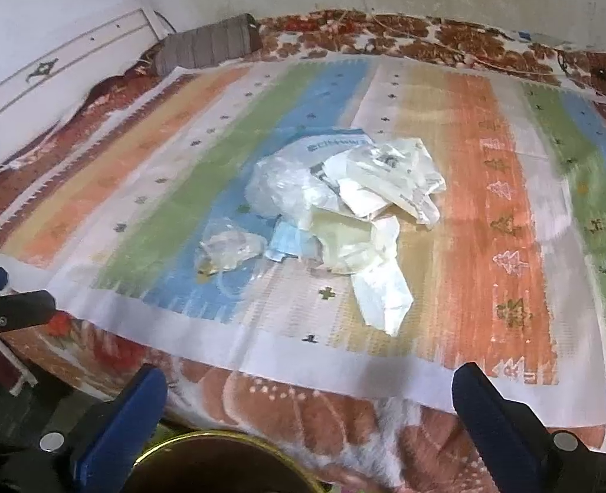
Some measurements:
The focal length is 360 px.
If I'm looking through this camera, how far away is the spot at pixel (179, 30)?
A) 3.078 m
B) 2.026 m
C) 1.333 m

C

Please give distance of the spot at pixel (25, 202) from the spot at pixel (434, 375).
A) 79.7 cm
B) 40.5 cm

A

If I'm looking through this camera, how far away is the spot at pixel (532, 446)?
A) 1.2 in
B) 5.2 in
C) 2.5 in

C

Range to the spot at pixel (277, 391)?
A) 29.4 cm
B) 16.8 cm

A

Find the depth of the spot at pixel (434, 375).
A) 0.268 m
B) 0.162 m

A

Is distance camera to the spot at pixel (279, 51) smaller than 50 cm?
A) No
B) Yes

A

